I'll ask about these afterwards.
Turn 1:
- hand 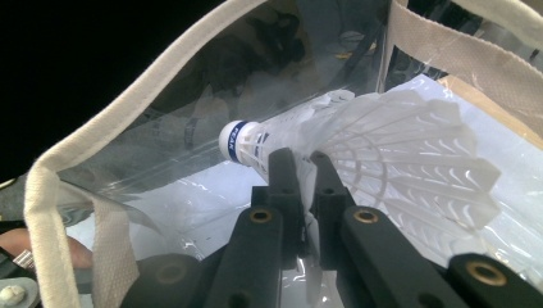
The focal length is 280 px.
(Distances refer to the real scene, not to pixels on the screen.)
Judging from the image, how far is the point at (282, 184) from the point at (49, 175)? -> Approx. 8.1cm
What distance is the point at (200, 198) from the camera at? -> Approx. 31.1cm
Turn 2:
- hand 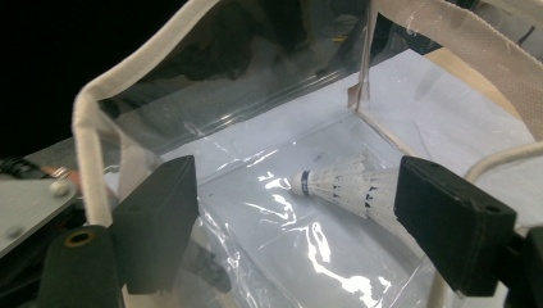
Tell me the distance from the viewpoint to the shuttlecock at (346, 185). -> Approx. 29.0cm
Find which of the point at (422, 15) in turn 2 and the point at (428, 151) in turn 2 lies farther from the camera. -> The point at (428, 151) in turn 2
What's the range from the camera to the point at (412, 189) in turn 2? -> Approx. 9.0cm
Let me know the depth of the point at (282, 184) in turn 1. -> Approx. 8.4cm
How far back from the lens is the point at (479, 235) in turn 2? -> Approx. 6.6cm
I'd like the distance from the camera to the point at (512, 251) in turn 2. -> Approx. 6.3cm
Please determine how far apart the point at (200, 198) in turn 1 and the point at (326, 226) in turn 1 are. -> Approx. 25.4cm
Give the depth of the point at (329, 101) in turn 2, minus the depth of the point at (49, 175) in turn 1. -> 28.0cm
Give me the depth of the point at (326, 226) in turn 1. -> Approx. 7.8cm
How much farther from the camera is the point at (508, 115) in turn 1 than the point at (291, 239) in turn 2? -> 8.5cm
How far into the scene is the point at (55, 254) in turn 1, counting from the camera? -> Approx. 8.8cm
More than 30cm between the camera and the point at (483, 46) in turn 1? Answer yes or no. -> No
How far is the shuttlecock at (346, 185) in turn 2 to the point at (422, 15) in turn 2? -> Approx. 16.5cm
